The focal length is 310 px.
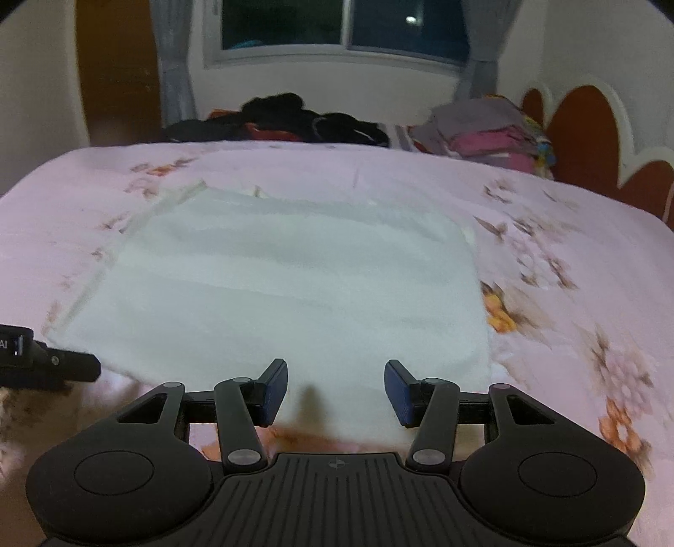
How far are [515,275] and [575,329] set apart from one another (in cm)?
9.5

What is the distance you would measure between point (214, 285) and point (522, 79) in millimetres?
2159

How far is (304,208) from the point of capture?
1.216 ft

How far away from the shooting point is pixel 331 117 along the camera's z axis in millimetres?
1183

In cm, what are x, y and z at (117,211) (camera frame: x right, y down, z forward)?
(-32.0, -11.5, 36.4)

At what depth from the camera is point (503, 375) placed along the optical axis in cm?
22.2

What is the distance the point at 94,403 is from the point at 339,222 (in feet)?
0.989

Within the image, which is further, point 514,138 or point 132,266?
point 514,138

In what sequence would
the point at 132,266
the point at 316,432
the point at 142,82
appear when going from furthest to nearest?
the point at 142,82 → the point at 132,266 → the point at 316,432

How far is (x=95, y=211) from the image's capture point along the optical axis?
368 millimetres

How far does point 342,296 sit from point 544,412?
21.0 centimetres

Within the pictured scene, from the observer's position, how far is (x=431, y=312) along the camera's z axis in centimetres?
25.7

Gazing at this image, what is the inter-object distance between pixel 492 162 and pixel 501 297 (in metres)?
1.150

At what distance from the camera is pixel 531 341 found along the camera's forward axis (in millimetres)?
248

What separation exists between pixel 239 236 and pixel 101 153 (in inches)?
22.65

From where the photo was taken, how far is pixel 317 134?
120.1cm

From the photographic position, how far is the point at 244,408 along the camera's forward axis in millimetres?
80

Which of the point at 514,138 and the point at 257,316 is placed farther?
the point at 514,138

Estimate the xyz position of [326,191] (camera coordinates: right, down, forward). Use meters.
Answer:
(-0.015, -0.133, 0.407)

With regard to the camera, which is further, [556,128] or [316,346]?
[556,128]

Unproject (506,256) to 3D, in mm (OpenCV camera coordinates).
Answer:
(206, -42, 343)

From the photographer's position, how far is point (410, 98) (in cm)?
165.0

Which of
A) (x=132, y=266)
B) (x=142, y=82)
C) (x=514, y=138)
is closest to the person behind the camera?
(x=132, y=266)
